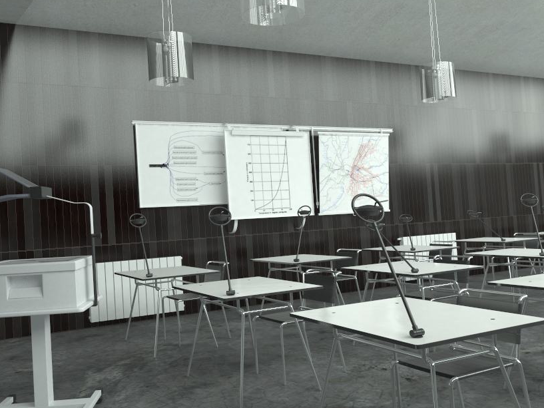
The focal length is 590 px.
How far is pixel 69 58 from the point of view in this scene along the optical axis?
6425 mm

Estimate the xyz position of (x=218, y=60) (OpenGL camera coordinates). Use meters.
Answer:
(-0.67, 1.78, -7.30)

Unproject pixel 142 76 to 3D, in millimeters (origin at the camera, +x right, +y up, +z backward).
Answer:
(-1501, 1478, -6806)

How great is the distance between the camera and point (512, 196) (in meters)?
9.73

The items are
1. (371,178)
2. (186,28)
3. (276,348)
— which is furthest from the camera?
(371,178)

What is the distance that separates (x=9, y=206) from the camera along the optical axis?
603 centimetres

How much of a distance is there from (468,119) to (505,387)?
21.3ft

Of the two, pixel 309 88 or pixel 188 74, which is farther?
pixel 309 88

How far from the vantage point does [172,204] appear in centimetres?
684

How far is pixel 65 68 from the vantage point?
21.0ft

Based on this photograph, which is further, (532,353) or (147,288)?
(147,288)

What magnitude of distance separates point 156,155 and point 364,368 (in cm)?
367

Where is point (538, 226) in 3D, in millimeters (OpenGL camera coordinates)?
(4514, -383, -10006)

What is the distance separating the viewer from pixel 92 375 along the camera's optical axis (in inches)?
175

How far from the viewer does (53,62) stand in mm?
6339

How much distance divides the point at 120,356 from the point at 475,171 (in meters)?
6.51

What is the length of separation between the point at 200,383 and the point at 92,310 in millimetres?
2655

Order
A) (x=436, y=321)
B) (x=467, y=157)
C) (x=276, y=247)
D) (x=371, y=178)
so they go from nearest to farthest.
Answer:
(x=436, y=321) < (x=276, y=247) < (x=371, y=178) < (x=467, y=157)

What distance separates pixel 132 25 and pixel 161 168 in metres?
1.64

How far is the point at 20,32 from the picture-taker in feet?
20.4

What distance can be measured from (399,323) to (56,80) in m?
5.15

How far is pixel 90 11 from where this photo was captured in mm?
6237
